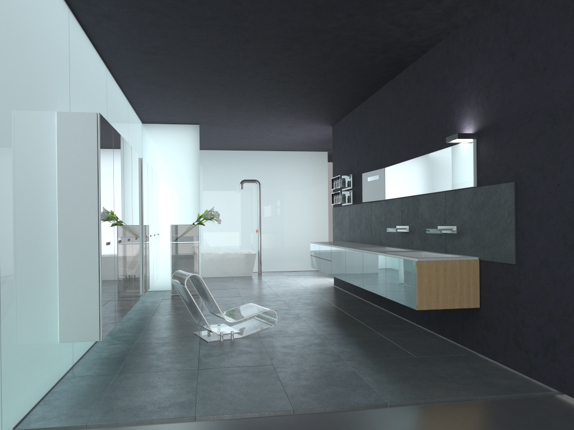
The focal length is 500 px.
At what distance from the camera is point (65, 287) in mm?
4759

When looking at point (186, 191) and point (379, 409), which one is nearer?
point (379, 409)

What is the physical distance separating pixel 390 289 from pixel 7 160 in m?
4.34

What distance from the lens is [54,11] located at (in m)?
4.72

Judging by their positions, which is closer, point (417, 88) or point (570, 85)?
point (570, 85)

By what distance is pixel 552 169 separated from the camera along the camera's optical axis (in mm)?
4311

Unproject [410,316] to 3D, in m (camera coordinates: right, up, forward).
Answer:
(1.83, -1.35, 7.40)

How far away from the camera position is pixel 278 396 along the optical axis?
4.23m

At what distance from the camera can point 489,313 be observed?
209 inches

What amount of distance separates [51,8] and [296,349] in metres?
4.35

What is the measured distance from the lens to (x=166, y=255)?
11.2 m

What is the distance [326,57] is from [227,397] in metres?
4.77

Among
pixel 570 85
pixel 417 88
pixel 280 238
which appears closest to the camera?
pixel 570 85

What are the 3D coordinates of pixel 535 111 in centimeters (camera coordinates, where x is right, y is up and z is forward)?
(227, 105, 454)

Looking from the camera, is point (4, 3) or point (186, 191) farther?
point (186, 191)

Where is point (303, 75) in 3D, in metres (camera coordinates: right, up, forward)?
(0.26, 2.34, 7.72)

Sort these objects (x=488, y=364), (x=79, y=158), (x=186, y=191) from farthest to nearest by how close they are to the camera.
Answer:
(x=186, y=191) → (x=488, y=364) → (x=79, y=158)

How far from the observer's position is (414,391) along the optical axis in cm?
433

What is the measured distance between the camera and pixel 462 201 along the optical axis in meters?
5.81

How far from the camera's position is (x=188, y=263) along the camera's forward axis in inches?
414

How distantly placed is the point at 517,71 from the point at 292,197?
11.0 metres

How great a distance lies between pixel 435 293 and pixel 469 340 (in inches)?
32.6

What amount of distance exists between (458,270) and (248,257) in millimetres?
9236
